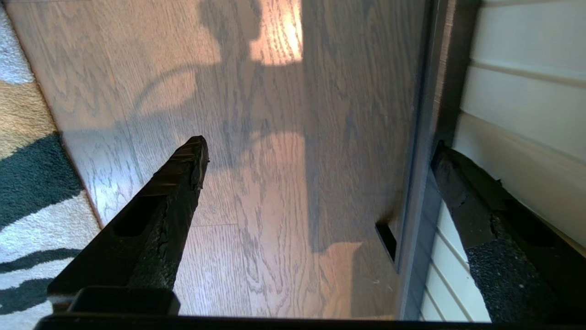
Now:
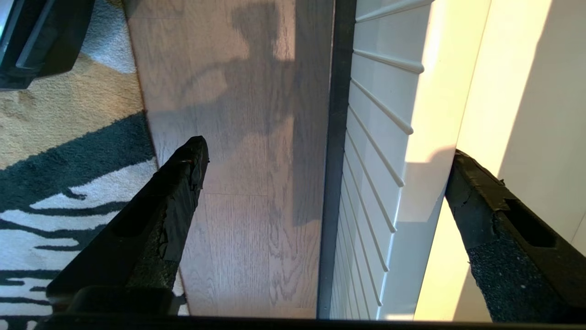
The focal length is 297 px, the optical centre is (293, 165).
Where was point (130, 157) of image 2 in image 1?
[49, 195]
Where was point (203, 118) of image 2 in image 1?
[140, 135]
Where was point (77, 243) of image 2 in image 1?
[1, 305]
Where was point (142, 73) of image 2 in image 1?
[44, 81]
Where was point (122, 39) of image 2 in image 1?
[3, 35]
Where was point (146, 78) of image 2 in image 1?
[51, 88]
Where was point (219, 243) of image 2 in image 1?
[186, 285]
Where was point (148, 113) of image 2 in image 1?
[63, 135]
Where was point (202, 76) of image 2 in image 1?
[129, 79]
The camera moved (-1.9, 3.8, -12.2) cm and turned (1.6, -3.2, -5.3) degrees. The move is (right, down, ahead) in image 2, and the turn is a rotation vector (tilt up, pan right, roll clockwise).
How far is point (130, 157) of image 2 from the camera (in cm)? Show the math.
Match in image 1: (49, 195)
Lens distortion: small
Without the rotation = (49, 195) rotated by (-1.6, 3.2, 5.3) degrees = (73, 181)
Disparity in x = 73 - 130 = -57 px
Pixels from centre = 73 - 293 = -220 px
Depth = (focal length * move right - pixels from centre * move ahead) / disparity = (297 * (-1.9) - (-220) * (-12.2)) / (-57) = (-564.3 - 2684) / (-57) = -3248.3 / (-57) = 57.0 cm
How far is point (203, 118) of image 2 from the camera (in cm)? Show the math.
Match in image 1: (140, 135)
Lens distortion: small
Without the rotation = (140, 135) rotated by (-1.6, 3.2, 5.3) degrees = (164, 131)
Disparity in x = 164 - 203 = -39 px
Pixels from centre = 164 - 293 = -129 px
Depth = (focal length * move right - pixels from centre * move ahead) / disparity = (297 * (-1.9) - (-129) * (-12.2)) / (-39) = (-564.3 - 1573.8) / (-39) = -2138.1 / (-39) = 54.8 cm
